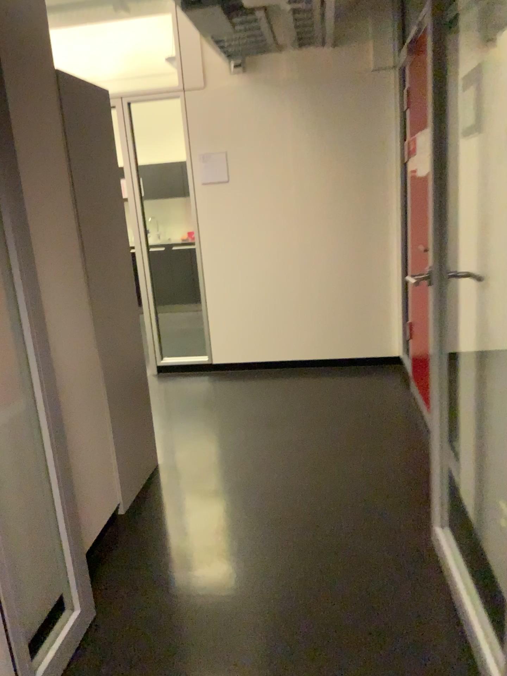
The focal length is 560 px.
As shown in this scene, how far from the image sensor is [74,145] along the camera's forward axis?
2.28 meters

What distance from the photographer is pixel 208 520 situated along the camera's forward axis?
8.03 feet

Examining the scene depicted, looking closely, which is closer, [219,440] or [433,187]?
[433,187]

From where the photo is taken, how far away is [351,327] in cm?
439

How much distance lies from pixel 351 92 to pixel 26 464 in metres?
3.35

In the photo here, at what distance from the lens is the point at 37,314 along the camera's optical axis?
65.7 inches

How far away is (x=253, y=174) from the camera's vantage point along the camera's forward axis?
4.20 m

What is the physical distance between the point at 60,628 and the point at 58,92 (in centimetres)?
194

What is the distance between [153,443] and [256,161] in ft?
7.43

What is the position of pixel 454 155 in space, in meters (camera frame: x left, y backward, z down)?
(-0.67, -1.87, -0.58)

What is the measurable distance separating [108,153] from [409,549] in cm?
211

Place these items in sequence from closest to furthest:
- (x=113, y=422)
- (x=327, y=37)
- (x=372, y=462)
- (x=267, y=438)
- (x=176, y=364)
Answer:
(x=113, y=422) < (x=372, y=462) < (x=267, y=438) < (x=327, y=37) < (x=176, y=364)

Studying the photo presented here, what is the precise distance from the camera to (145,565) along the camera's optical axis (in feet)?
7.17

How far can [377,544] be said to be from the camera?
2.19 metres

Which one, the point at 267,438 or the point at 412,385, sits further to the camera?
the point at 412,385

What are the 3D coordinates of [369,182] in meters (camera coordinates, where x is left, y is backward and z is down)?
(-0.85, -4.11, -1.08)

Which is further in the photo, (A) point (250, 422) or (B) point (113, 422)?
(A) point (250, 422)

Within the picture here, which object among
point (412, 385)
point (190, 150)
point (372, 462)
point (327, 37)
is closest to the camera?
point (372, 462)

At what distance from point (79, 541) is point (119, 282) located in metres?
1.16

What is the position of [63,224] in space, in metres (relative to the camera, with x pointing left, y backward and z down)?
(0.70, -2.10, -0.40)

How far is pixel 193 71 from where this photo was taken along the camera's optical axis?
4.06 metres

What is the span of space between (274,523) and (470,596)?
2.85ft

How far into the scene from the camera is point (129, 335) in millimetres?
2738
